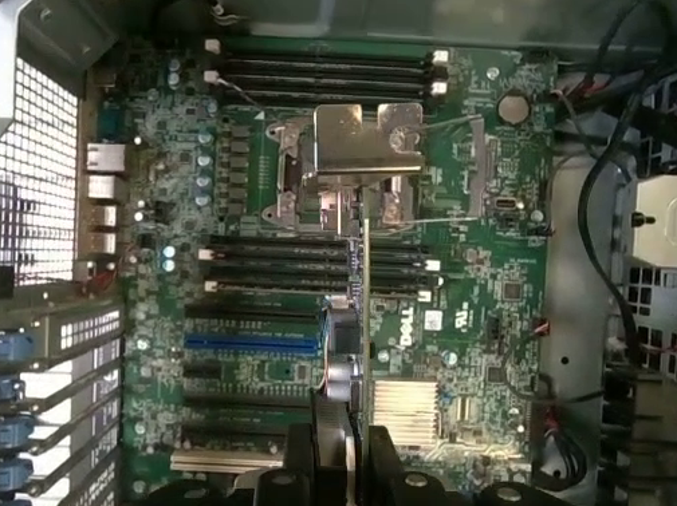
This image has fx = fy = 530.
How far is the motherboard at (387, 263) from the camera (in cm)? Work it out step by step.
Actual size ≈ 28.6 cm
Opposite edges: (120, 268), (544, 261)
Apparent size = √((544 - 120)² + (268 - 261)²) = 424 px
Distance from the camera = focal length · actual size / apparent size = 530 · 28.6 / 424 = 35.8 cm
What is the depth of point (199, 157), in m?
0.35
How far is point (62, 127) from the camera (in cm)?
29.8
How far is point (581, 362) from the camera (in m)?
0.37
